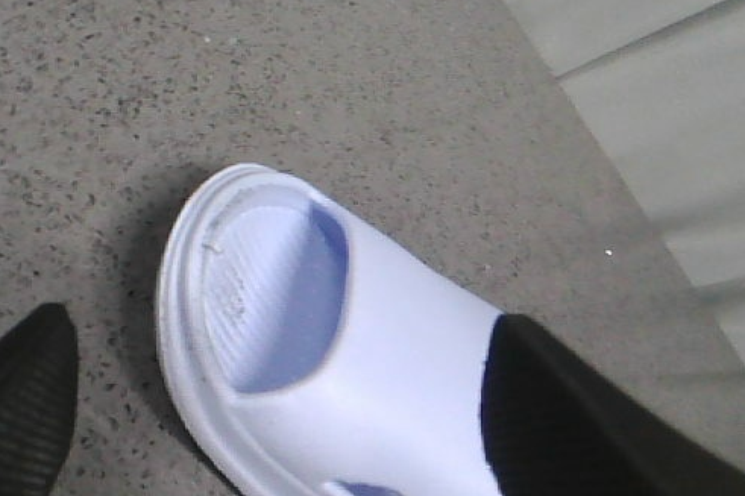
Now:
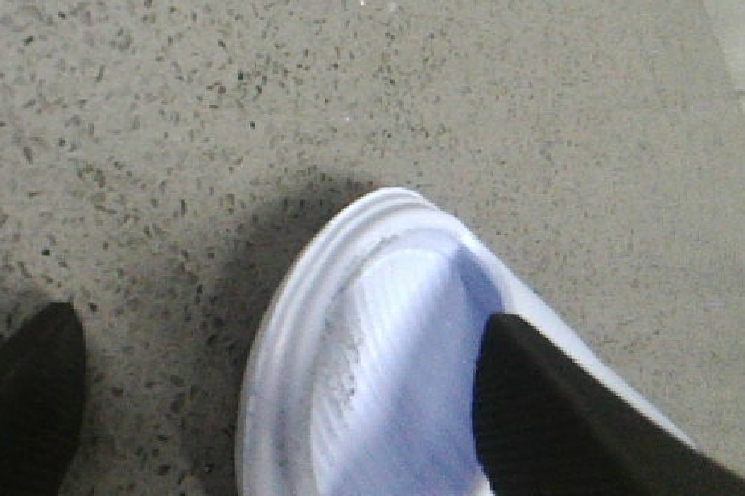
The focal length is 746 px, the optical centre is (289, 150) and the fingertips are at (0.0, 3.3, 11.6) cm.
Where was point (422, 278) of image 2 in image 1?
[284, 228]
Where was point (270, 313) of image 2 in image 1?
[164, 255]
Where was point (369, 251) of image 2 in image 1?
[231, 202]
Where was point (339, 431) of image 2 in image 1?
[234, 336]
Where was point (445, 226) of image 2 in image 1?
[292, 184]
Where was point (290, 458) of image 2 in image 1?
[195, 342]
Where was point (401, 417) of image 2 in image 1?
[283, 326]
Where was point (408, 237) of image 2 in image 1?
[262, 192]
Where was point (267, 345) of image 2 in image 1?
[166, 270]
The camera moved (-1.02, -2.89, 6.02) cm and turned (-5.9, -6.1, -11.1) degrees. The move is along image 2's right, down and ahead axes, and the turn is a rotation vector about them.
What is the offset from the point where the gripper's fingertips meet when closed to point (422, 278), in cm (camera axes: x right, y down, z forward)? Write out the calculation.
Match in image 1: (284, 228)
Lens distortion: small
With the camera's turn undone = (284, 228) rotated by (5.9, 6.1, 11.1) degrees = (356, 157)
Disparity in y = 157 − 278 = -121 px
Pixels from centre = 157 − 150 = 7 px
Depth = (focal length × move down − pixels from centre × move ahead) / disparity = (746 × (-2.89) − 7 × 6.02) / (-121) = (-2155.94 − 42.14) / (-121) = -2198.08 / (-121) = 18.2 cm
Right of the camera = (x − centre x) × depth / focal length = (422 − 289) × 18.2 / 746 = 3.2 cm
Down from the camera = (y − centre y) × depth / focal length = (278 − 150) × 18.2 / 746 = 3.1 cm
From the fingertips = (right, down, depth) − fingertips = (3.2, 3.1, 18.2) − (0.0, 3.3, 11.6) = (3.2, -0.2, 6.6) cm
Is that point where the fingertips would close? no
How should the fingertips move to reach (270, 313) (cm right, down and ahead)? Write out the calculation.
Match in image 1: (164, 255)
Lens distortion: small
With the camera's turn undone = (164, 255) rotated by (5.9, 6.1, 11.1) degrees = (235, 159)
Disparity in y = 159 − 313 = -154 px
Pixels from centre = 159 − 150 = 9 px
Depth = (focal length × move down − pixels from centre × move ahead) / disparity = (746 × (-2.89) − 9 × 6.02) / (-154) = (-2155.94 − 54.18) / (-154) = -2210.12 / (-154) = 14.4 cm
Right of the camera = (x − centre x) × depth / focal length = (270 − 289) × 14.4 / 746 = -0.4 cm
Down from the camera = (y − centre y) × depth / focal length = (313 − 150) × 14.4 / 746 = 3.1 cm
From the fingertips = (right, down, depth) − fingertips = (-0.4, 3.1, 14.4) − (0.0, 3.3, 11.6) = (-0.4, -0.2, 2.8) cm
Is that point where the fingertips would close? no
